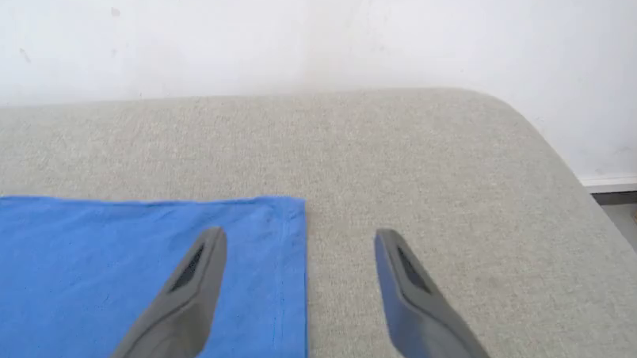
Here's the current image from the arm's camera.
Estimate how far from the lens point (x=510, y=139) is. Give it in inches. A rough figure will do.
15
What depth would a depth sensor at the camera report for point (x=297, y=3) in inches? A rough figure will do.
18
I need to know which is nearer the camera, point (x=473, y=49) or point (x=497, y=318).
point (x=497, y=318)
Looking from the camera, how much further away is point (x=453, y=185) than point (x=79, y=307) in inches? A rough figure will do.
4
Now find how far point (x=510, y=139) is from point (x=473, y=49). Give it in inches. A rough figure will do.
7
